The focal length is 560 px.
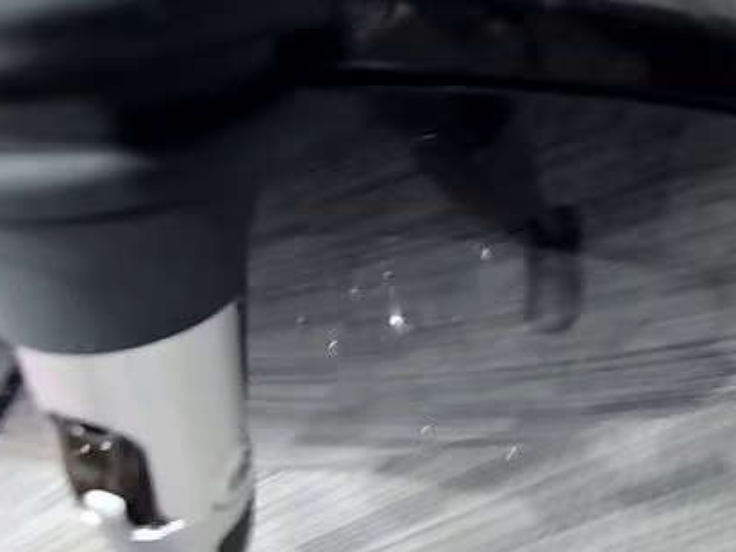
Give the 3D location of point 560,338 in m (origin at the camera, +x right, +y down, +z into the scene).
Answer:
(0.057, 0.018, 0.166)

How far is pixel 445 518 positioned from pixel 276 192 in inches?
22.12

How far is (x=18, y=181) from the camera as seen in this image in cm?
5.6

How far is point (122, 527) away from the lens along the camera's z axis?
0.301 feet

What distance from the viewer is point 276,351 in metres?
0.15

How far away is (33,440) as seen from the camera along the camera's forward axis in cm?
22.0

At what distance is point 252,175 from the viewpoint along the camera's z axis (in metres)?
0.07

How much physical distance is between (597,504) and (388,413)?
1.269ft

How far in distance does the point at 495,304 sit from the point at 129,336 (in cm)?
9.1

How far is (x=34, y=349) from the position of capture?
0.239ft

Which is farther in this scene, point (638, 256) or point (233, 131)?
point (638, 256)

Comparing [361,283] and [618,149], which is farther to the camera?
[361,283]

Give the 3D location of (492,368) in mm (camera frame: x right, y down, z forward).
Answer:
(39, 29, 179)

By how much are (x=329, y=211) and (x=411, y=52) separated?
1.40 inches

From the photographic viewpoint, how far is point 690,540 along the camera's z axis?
461 mm

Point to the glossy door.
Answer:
(604, 231)

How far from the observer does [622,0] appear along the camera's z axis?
0.248ft

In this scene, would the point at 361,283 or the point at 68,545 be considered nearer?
the point at 361,283
